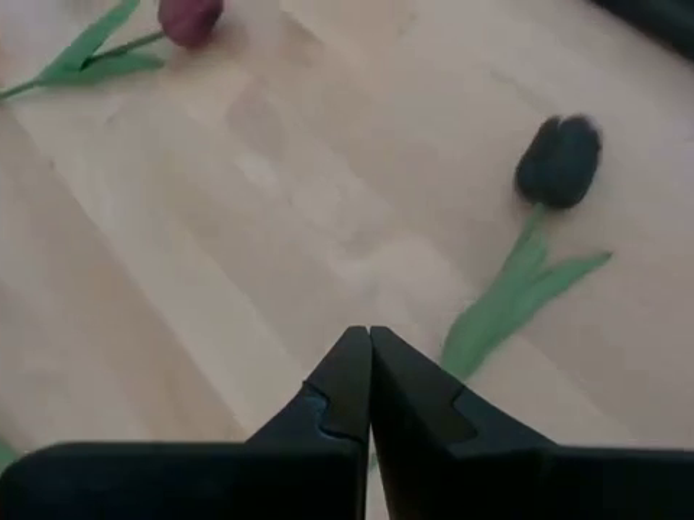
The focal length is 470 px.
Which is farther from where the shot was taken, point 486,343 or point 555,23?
point 555,23

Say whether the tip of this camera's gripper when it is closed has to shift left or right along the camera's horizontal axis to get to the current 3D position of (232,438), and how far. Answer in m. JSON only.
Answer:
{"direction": "left", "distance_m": 0.068}

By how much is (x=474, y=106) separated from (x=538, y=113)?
0.033 metres

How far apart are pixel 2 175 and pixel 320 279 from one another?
0.836ft

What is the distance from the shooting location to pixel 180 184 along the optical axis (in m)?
0.291

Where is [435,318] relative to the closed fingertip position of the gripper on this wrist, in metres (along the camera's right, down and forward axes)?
(0.039, 0.011, 0.131)

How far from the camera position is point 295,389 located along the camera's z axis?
24.7 centimetres

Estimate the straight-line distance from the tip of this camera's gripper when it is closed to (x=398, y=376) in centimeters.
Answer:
3.1

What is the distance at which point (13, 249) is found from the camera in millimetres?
308

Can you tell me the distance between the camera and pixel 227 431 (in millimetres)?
249

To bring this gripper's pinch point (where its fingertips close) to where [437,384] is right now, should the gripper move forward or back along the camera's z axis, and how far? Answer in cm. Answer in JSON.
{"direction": "back", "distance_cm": 3.4}

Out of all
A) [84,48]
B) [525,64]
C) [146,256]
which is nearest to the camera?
[525,64]

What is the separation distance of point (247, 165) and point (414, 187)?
10.2 centimetres

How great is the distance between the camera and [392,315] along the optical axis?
24.5cm

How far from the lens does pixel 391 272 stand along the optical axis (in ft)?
0.823

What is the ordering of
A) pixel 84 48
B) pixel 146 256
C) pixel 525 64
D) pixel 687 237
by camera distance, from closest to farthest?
pixel 687 237
pixel 525 64
pixel 146 256
pixel 84 48

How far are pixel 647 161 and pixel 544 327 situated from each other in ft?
0.322

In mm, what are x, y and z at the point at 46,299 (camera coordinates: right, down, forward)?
(-195, 26, 293)

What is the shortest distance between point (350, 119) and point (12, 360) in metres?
0.263

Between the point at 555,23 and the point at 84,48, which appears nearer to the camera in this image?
the point at 555,23

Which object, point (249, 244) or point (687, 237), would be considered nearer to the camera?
point (687, 237)

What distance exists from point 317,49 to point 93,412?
0.260 metres

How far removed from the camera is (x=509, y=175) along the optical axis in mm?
250

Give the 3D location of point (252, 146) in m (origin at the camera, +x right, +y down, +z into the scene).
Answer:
(-0.059, -0.070, 0.287)

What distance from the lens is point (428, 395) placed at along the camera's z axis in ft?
0.234

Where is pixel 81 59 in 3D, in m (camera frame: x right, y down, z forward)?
(-0.183, -0.138, 0.313)

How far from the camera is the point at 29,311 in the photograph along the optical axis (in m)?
0.294
